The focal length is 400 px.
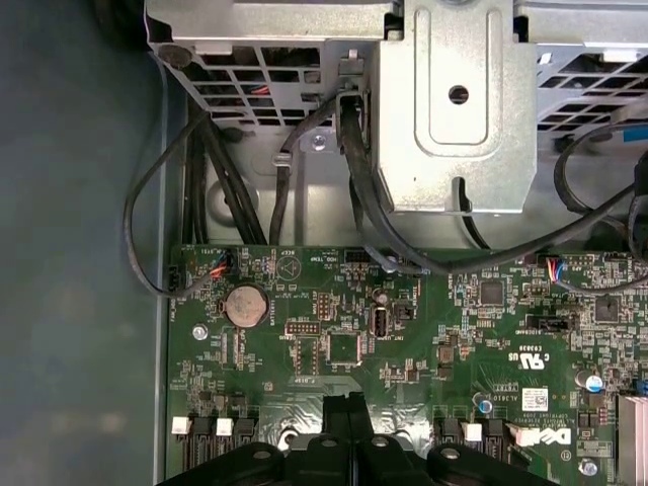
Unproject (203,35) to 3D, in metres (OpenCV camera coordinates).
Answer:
(-0.037, -0.066, 0.125)

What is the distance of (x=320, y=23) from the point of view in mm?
124

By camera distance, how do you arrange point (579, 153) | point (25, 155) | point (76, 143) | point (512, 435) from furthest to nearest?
point (579, 153) → point (512, 435) → point (76, 143) → point (25, 155)

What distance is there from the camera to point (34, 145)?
0.363 feet

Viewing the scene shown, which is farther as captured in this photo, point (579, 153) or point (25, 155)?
point (579, 153)

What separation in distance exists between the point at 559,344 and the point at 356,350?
102mm

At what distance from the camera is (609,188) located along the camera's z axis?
21.6cm

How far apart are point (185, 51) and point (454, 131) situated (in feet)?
0.297

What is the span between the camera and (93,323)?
0.461ft

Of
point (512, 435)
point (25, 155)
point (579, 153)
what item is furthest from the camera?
point (579, 153)

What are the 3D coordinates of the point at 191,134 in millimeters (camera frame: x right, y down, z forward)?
(-70, -61, 215)

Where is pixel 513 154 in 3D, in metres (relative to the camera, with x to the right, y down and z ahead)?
(0.058, -0.028, 0.121)

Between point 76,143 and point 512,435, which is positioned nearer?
point 76,143

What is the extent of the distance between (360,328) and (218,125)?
128mm

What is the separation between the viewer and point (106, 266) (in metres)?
0.149

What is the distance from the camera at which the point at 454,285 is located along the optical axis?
0.201m

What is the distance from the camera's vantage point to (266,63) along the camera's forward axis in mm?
142

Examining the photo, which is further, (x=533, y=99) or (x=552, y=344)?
(x=552, y=344)

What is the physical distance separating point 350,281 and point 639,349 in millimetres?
149

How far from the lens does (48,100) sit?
116mm

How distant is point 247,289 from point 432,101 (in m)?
0.121

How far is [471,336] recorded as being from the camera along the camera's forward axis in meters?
0.201
